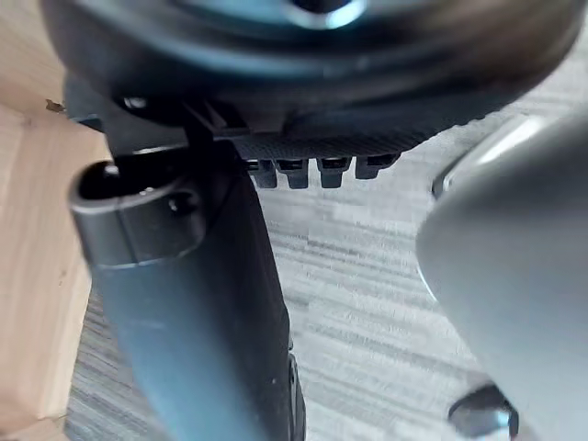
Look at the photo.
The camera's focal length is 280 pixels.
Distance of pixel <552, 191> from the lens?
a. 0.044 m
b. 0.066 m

b

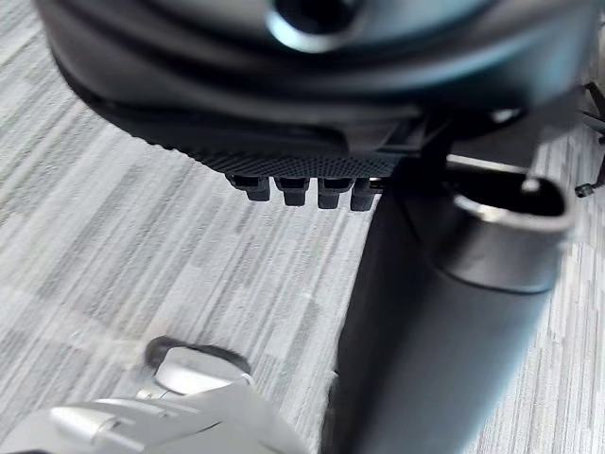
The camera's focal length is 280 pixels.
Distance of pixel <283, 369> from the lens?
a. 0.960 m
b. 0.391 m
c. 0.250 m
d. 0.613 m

d

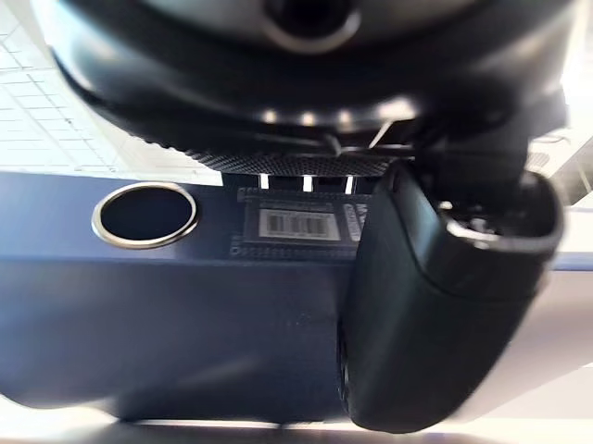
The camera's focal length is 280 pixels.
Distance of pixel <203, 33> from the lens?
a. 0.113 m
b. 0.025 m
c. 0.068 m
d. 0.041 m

d

